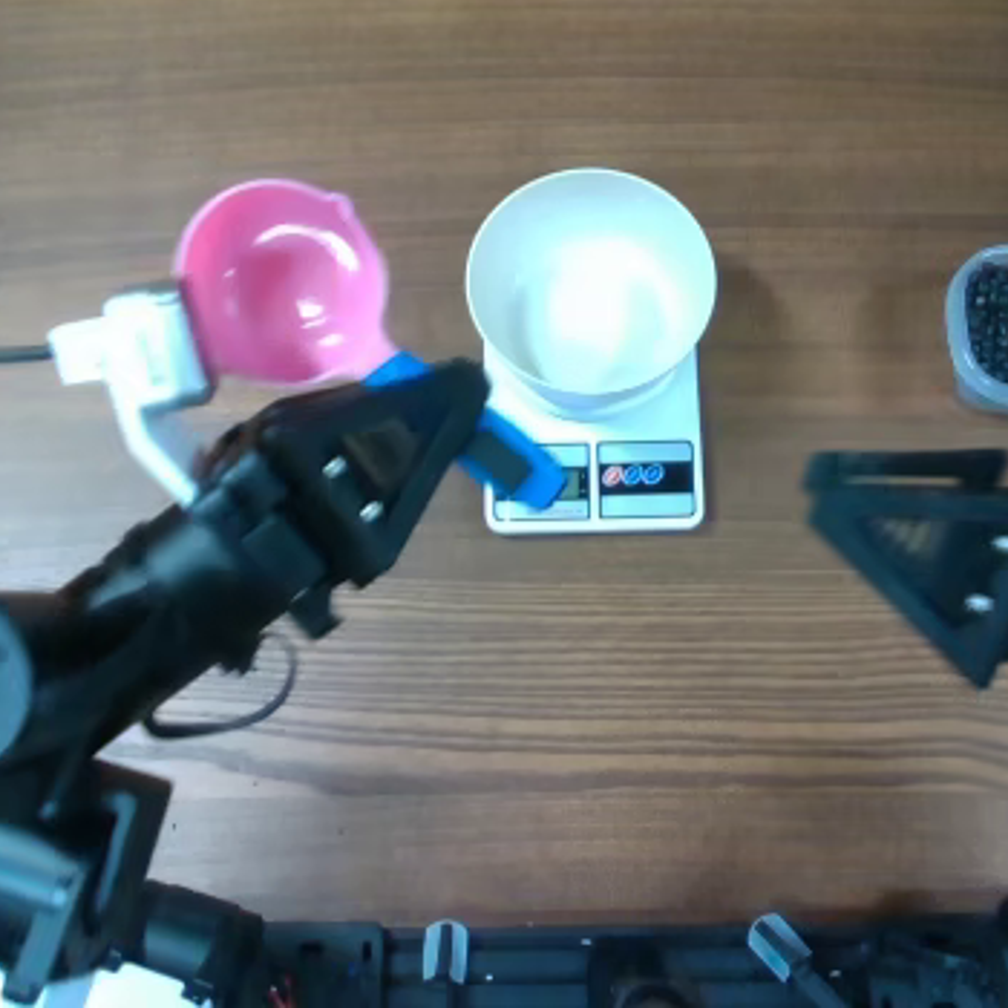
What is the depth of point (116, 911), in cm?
47.6
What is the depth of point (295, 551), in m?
0.483
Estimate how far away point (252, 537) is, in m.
0.434
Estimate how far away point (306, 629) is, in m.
0.446
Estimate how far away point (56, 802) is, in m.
0.436
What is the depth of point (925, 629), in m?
0.429
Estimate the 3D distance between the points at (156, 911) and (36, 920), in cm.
25.8
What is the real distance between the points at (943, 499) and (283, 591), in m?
0.219
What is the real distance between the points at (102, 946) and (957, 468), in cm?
37.5
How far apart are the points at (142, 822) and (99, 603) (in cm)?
8.2
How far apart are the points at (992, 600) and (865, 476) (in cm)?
11.0
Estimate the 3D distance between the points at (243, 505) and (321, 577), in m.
0.050
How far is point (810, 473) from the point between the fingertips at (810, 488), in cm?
4.4
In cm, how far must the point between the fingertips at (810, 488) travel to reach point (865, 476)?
5.0
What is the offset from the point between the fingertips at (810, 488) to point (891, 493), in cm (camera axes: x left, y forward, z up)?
-1.6, -5.4, -0.2
